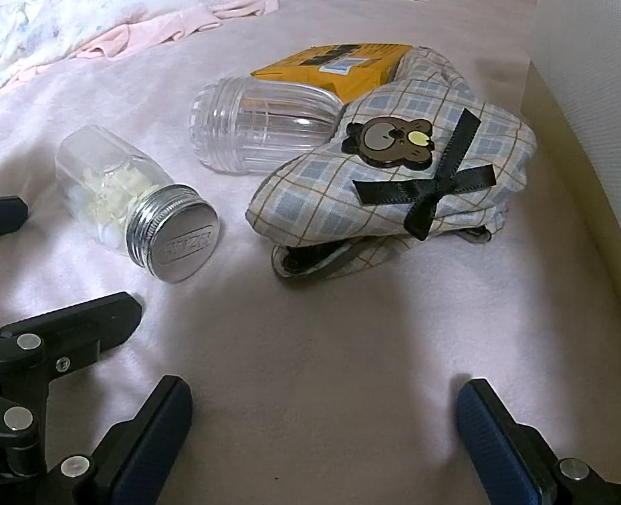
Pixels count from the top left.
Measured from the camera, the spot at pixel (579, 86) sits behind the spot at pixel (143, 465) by 4.6 cm.
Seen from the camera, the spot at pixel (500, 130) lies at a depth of 12.0 cm.
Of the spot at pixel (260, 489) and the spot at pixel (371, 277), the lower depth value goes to the spot at pixel (260, 489).
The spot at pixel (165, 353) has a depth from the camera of 12.0 cm.
